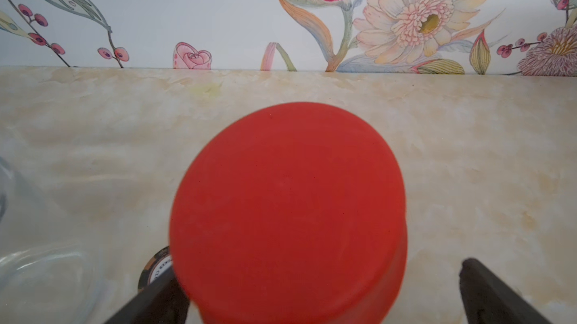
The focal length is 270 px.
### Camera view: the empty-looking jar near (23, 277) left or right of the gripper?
Left

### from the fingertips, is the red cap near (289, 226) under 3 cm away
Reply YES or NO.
NO

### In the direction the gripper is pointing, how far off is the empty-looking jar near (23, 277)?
5.3 cm

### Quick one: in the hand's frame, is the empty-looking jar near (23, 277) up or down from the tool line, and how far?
7.6 cm down

